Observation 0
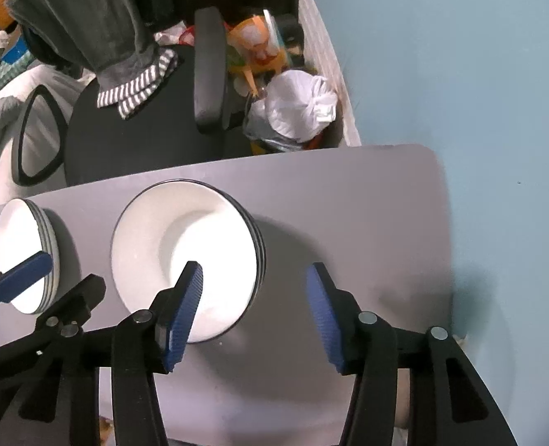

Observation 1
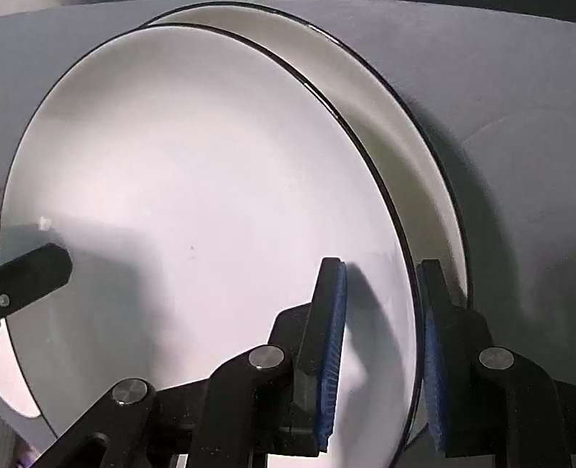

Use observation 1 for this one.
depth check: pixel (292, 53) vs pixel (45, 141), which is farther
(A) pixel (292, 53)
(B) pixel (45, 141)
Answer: B
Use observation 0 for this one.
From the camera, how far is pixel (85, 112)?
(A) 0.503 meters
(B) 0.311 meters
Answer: A
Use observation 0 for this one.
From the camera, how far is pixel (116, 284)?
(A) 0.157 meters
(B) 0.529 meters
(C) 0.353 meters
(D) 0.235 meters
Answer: A
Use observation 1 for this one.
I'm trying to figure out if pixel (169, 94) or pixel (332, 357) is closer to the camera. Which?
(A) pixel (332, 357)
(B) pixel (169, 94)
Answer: A
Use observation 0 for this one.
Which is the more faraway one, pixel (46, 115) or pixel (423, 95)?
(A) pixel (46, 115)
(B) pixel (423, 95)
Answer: A
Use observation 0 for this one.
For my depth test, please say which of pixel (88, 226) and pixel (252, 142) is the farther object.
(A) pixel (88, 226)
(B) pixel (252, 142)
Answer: B
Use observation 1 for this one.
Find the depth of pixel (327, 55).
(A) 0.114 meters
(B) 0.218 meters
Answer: A
